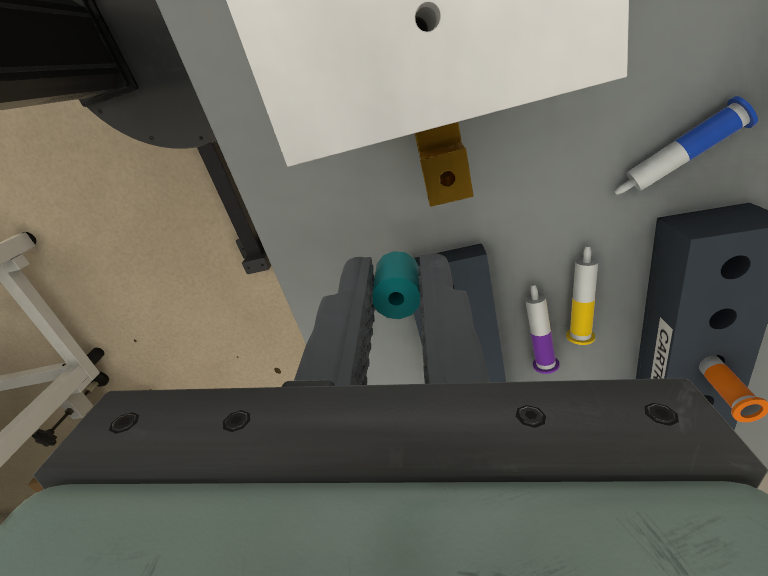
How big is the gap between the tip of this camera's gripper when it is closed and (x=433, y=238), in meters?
0.14

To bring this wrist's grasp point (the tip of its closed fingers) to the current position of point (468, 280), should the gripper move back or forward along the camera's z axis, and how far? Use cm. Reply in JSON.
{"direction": "forward", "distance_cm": 13.2}

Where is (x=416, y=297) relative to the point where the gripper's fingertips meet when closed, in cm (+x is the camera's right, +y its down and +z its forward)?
(0.7, 0.8, -1.5)

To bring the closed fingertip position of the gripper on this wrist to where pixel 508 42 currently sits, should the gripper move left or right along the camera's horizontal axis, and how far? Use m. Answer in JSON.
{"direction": "right", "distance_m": 0.031}

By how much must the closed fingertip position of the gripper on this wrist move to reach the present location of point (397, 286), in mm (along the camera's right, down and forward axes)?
(0, 4, -17)

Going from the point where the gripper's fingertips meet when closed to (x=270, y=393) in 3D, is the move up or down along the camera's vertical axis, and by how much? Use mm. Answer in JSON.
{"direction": "down", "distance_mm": 24}

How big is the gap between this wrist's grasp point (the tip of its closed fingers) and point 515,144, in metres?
0.16

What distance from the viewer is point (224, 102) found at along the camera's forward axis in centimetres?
26.1

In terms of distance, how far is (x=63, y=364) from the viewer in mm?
1337

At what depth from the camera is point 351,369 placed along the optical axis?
102 millimetres

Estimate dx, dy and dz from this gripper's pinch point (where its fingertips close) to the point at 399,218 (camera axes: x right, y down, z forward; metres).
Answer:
(0.006, -0.046, 0.132)

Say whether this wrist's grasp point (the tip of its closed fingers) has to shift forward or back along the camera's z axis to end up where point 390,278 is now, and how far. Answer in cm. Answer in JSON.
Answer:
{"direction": "back", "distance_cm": 1.8}

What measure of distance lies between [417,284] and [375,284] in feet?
0.05

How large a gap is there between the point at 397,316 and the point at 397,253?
2.6cm

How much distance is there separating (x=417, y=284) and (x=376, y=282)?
0.049 feet

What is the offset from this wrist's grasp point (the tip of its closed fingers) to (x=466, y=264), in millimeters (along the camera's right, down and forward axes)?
(53, -12, 126)

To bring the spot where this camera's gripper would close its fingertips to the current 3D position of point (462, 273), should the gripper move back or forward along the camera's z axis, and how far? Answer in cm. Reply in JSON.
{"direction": "forward", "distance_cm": 12.9}

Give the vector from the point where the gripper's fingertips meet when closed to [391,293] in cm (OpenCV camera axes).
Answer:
(-0.2, 0.6, -0.6)

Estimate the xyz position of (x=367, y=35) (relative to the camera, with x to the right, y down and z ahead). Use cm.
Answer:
(-0.5, -7.4, 12.1)

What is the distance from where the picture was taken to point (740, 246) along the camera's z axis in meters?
0.26
